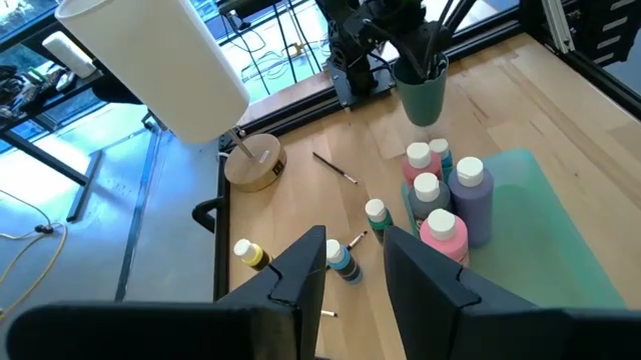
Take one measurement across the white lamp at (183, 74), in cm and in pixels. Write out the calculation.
Actual size ≈ 14.4 cm
Opposite edges: (151, 108), (216, 42)
Size in the image = √((216 - 151)² + (108 - 42)²) = 93 px
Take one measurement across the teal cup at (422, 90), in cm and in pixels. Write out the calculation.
Actual size ≈ 7.1 cm
Opposite edges: (398, 94), (444, 88)
Size in the image = √((444 - 398)² + (94 - 88)²) = 46 px
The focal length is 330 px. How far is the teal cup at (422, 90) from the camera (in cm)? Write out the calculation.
Distance = focal length · actual size / size in the image = 330 · 7.1 / 46 = 50.9 cm
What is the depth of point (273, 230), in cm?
61.7
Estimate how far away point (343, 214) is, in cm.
58.2
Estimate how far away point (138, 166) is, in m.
2.556
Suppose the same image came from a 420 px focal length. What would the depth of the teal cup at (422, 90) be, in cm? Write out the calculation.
Distance = focal length · actual size / size in the image = 420 · 7.1 / 46 = 64.8 cm
